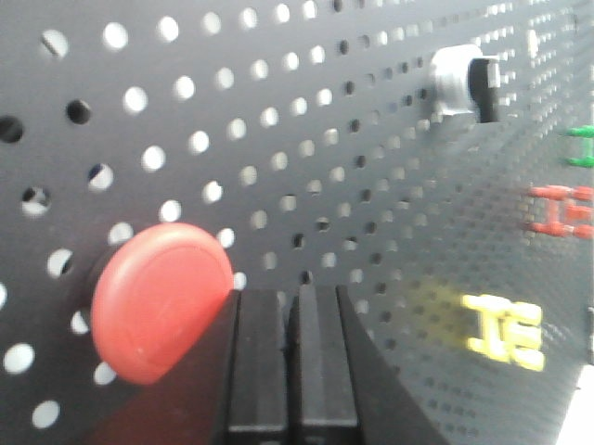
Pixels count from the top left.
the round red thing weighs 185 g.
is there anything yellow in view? yes, there's a yellow piece toward the lower right.
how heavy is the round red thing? it weighs 185 g.
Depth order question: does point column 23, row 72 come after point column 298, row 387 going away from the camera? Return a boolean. true
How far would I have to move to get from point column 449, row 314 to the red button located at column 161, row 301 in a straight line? They're about 22.2 cm apart.
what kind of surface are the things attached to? they're on a dark panel covered in rows of small round holes.
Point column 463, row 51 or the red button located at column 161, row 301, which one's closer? The red button located at column 161, row 301, I think.
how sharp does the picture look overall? it's fairly soft, with the far right side looking blurrier and washed out.
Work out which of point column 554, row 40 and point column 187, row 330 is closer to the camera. That's point column 187, row 330.
